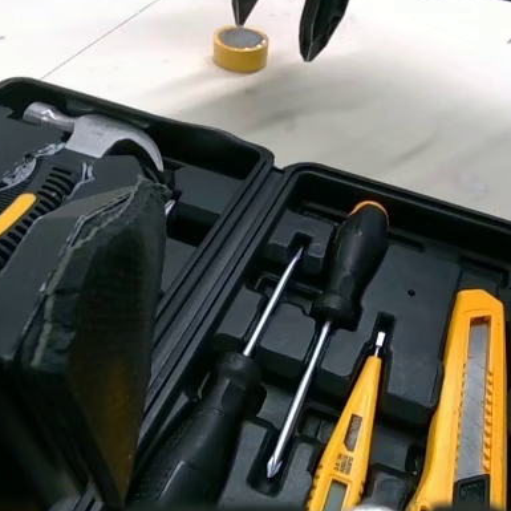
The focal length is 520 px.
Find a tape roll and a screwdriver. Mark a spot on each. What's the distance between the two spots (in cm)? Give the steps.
Tape roll: pixel (239, 48), depth ≈ 44.1 cm
Screwdriver: pixel (357, 246), depth ≈ 26.1 cm
Offset across the image ≈ 18.7 cm
Depth offset = 44.1 - 26.1 = 18.0 cm
Straight-line distance = √(offset across the image² + depth offset²) = √(18.7² + 18.0²) = 26.0 cm
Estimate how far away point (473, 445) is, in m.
0.201
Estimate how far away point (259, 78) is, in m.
0.446
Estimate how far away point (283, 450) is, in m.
0.195
